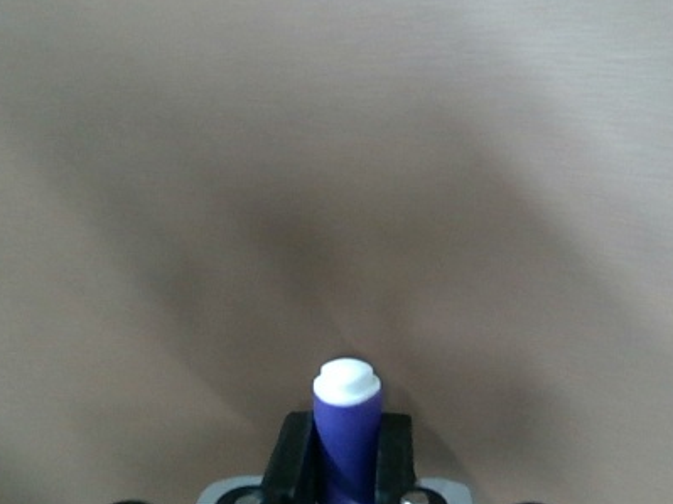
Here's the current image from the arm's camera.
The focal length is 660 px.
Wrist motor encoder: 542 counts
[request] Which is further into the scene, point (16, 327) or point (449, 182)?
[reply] Of point (16, 327) and point (449, 182), the more remote from the camera is point (16, 327).
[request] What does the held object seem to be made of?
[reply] Plastic
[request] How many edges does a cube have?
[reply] 12 edges
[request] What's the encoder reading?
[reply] 542 counts
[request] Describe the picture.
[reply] A gripper with black fingers holds a purple cylindrical object with a white end, like a marker, above a plain brownish surface with soft shadows.
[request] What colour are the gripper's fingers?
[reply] The gripper's fingers are black.
